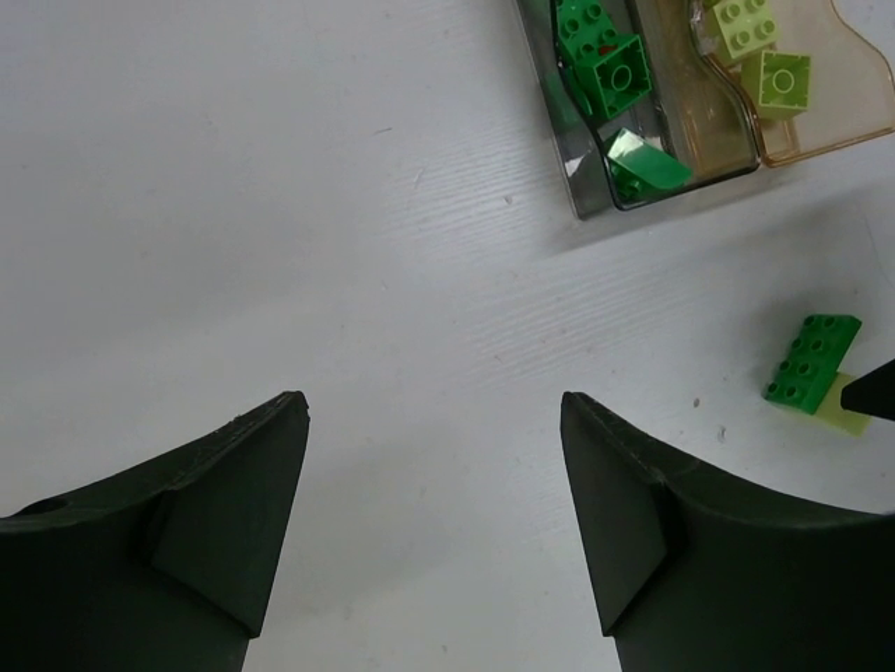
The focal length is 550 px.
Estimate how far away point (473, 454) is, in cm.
33.0
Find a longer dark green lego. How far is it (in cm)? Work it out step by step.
Location: (806, 374)
Endpoints: (788, 406), (836, 316)
Span in the image = √((836 − 788)² + (406 − 316)²) = 102 px
True span ≈ 6.2 cm
Distance = focal length × true span ÷ span in the image = 550 × 6.2 ÷ 102 = 33.4 cm
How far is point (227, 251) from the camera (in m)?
0.308
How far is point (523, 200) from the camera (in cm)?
32.4
